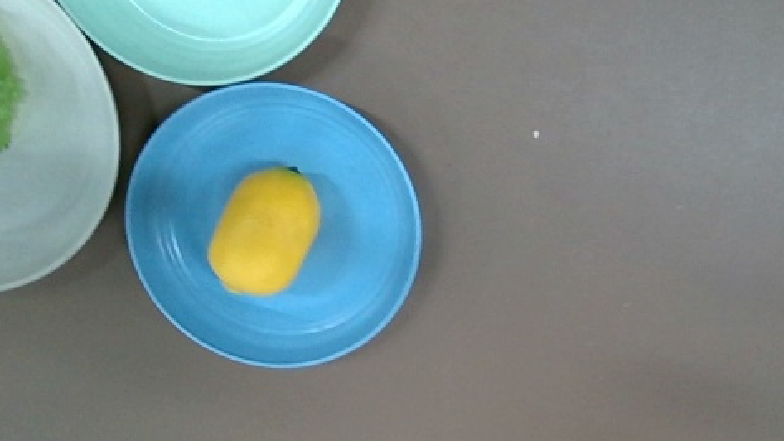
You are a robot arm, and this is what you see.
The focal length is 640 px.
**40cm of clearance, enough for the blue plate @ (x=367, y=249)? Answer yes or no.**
yes

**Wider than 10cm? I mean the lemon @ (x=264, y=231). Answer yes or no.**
no

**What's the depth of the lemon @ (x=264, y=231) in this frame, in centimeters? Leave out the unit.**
39

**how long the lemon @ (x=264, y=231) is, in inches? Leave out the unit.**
3

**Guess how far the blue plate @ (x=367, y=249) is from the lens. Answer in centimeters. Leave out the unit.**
45

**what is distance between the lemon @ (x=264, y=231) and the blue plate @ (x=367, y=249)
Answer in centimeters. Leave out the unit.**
8

